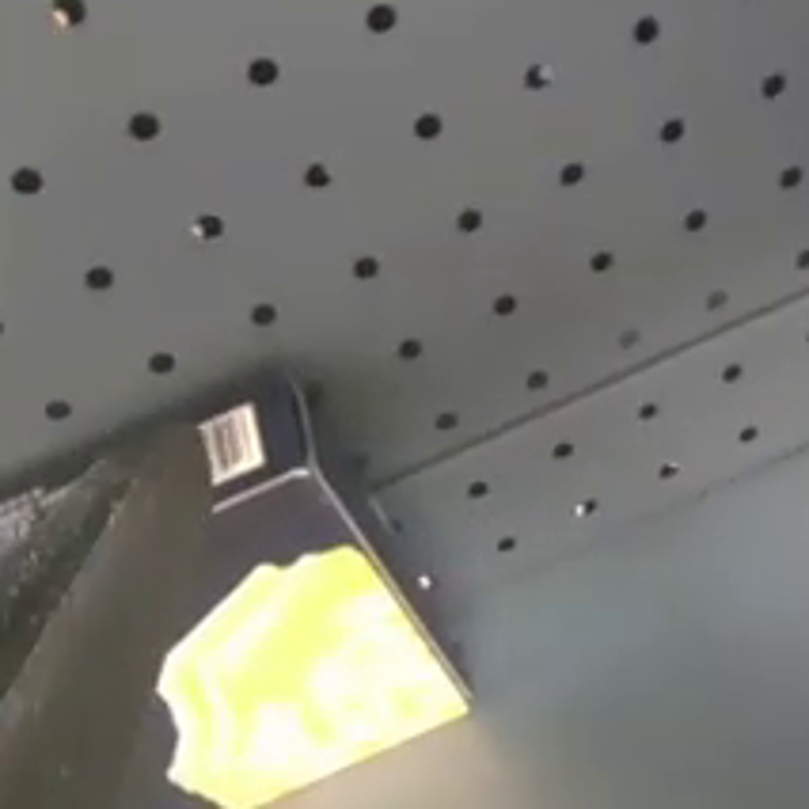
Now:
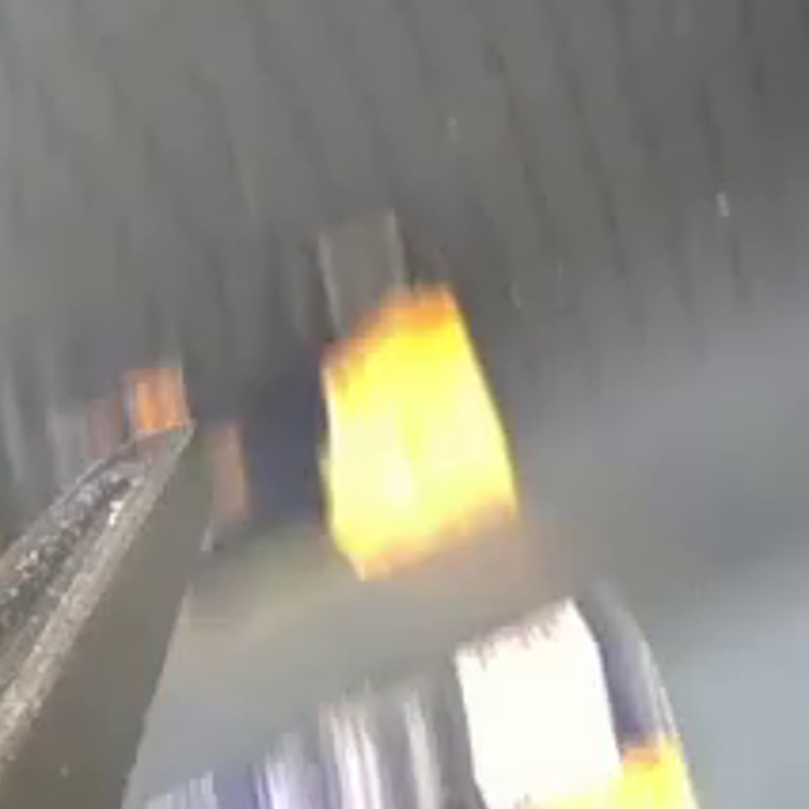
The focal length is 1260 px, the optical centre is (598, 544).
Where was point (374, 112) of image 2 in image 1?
[233, 248]
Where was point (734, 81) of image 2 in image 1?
out of view
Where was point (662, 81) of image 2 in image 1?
[727, 157]
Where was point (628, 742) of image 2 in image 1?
out of view
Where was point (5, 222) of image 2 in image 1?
out of view
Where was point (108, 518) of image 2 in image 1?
on the gripper
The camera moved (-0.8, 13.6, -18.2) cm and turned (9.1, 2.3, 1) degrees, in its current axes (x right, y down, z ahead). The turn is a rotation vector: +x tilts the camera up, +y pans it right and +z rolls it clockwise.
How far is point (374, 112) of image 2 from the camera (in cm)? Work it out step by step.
In image 1: (233, 248)
Lens distortion: small
Corrected for the turn = (233, 248) rotated by (-9.1, -2.3, -1) degrees = (184, 458)
Shift in y = 458 − 112 = 346 px
Pixels from centre = 458 − 544 = -86 px
Depth = (focal length × move down − pixels from centre × move ahead) / shift = (1260 × 13.6 − (-86) × (-18.2)) / 346 = (17136 − 1565.2) / 346 = 15570.8 / 346 = 45.0 cm
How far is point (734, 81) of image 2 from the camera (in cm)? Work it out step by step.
In image 1: out of view, so can't triangulate
Estimated depth ≈ 49.8 cm
